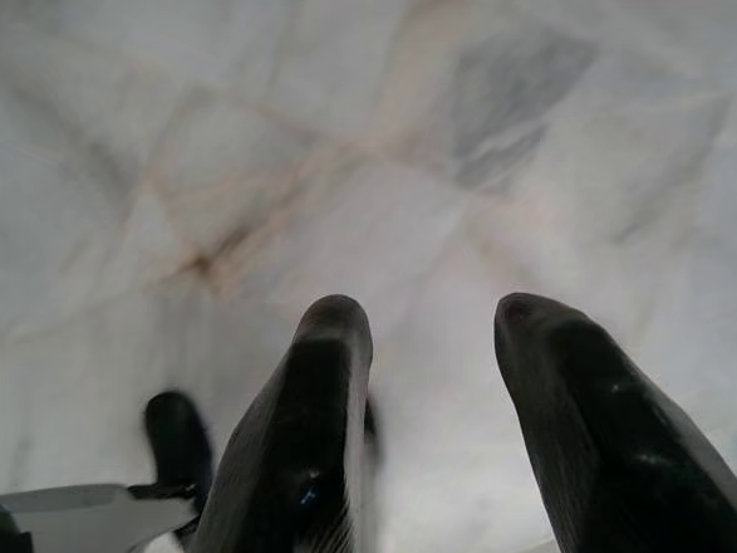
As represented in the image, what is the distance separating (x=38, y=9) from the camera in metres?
0.861

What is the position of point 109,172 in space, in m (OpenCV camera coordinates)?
(-0.382, -0.153, 0.750)

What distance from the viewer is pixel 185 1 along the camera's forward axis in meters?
0.830

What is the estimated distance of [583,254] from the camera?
2.129 ft

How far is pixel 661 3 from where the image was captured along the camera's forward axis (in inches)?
32.07

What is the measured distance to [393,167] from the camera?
67.8cm

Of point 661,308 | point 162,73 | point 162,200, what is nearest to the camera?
point 661,308

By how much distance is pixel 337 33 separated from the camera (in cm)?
74.6

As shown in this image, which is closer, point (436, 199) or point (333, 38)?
point (436, 199)

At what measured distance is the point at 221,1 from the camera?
816 millimetres

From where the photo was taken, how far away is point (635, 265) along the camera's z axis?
0.646m

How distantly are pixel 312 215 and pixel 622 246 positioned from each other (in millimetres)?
410

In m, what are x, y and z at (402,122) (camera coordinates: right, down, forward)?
(0.046, -0.211, 0.689)

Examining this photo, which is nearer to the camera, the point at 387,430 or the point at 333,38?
the point at 387,430

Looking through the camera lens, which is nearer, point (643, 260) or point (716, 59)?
point (643, 260)

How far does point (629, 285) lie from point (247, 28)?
0.676 metres

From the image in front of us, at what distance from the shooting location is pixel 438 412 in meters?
0.636

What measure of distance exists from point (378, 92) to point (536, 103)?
22.0 cm

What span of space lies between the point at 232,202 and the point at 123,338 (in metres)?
0.230

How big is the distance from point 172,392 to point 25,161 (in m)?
0.464

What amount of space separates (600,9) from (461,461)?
713 mm

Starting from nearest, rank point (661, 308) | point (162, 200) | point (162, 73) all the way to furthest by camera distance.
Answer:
1. point (661, 308)
2. point (162, 200)
3. point (162, 73)

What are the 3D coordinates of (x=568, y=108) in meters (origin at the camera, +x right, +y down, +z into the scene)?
(0.280, -0.235, 0.700)
